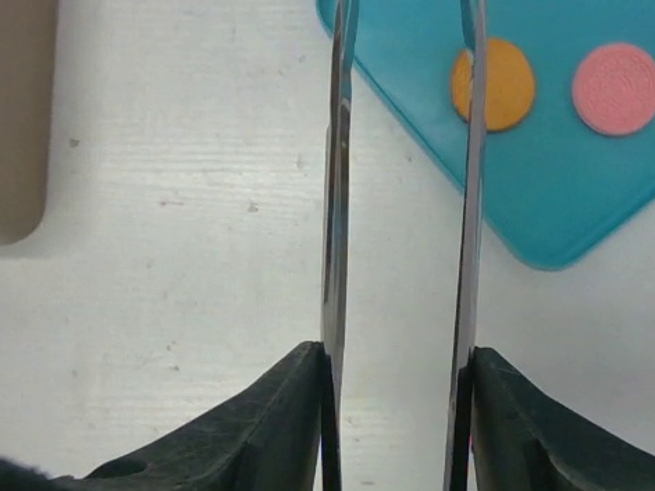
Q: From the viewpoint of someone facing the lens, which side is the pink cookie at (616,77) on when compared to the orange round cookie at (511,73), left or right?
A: left
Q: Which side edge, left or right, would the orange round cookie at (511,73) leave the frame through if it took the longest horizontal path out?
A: left
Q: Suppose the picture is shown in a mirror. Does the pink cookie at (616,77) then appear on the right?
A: no
